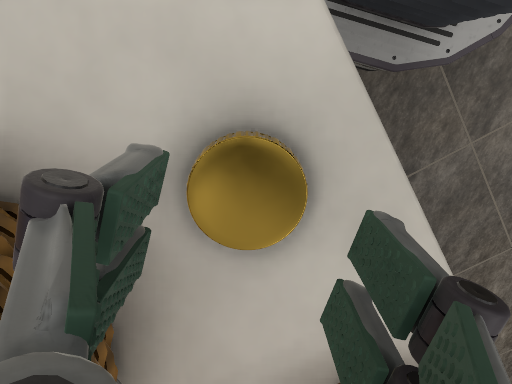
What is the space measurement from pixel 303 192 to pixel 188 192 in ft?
0.183

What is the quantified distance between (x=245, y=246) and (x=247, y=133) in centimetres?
5.7

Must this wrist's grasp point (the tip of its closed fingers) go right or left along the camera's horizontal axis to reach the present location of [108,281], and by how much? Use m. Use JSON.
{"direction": "left", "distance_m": 0.039}

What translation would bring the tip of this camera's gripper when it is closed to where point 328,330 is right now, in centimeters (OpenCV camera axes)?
(2.9, 2.9, 1.3)

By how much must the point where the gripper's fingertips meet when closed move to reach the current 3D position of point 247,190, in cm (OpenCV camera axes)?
(-0.2, -2.4, 5.4)

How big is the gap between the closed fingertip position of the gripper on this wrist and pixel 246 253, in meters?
0.080

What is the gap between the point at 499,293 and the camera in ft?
4.185

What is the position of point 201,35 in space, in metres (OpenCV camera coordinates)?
(-0.025, -0.071, 0.170)

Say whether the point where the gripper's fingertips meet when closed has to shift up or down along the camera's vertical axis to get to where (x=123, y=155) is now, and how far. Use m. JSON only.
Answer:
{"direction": "up", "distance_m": 0.034}

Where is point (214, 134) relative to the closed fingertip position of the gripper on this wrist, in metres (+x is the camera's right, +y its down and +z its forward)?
(-0.019, -0.052, 0.058)

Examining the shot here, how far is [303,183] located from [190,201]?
5.5 centimetres

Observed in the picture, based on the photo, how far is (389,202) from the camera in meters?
0.198

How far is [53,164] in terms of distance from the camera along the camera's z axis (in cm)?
18.8

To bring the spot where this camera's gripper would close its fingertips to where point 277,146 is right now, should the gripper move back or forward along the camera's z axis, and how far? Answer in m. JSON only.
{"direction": "forward", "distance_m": 0.047}

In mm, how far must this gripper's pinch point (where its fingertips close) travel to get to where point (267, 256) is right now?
81

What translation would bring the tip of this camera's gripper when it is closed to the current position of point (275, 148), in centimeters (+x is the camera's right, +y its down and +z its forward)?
(1.1, -4.3, 4.7)

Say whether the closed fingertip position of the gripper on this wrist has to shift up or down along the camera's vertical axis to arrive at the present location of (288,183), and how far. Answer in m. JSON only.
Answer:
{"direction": "up", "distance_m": 0.027}

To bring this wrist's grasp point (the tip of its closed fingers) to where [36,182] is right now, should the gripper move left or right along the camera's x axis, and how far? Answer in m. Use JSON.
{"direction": "left", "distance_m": 0.042}

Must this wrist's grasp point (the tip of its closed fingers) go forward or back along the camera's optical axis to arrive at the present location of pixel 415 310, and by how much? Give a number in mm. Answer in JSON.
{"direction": "back", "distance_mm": 31}

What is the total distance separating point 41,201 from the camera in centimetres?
7.3
